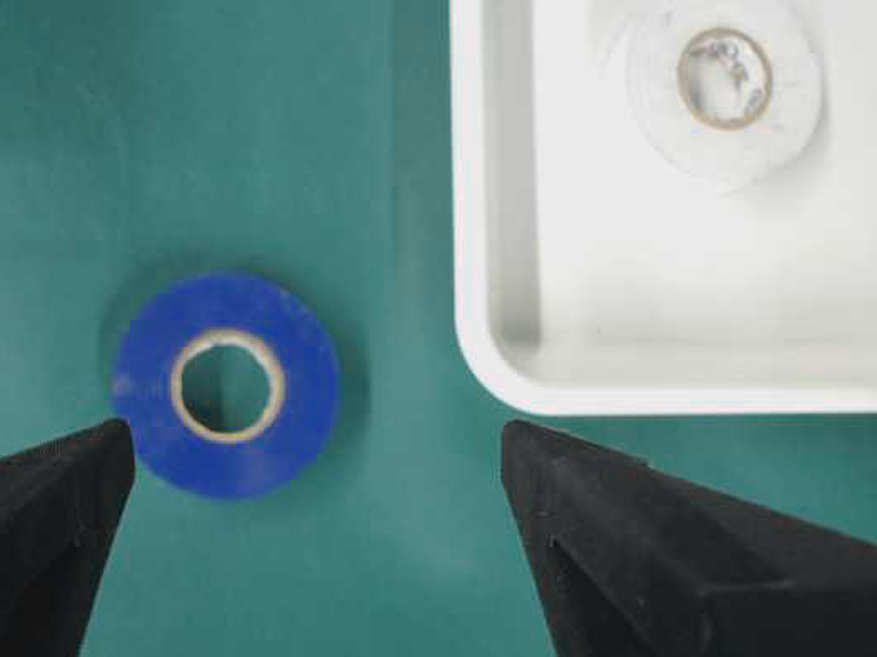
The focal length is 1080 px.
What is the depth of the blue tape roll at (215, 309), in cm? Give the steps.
Real span ≈ 7.3 cm
Edge pixels: (114, 386), (337, 386)
Apparent span = 337 − 114 = 223 px
Depth = focal length × real span ÷ apparent span = 1080 × 7.3 ÷ 223 = 35.4 cm
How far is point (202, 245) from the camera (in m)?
0.369
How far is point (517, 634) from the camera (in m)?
0.378
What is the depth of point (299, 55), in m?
0.378
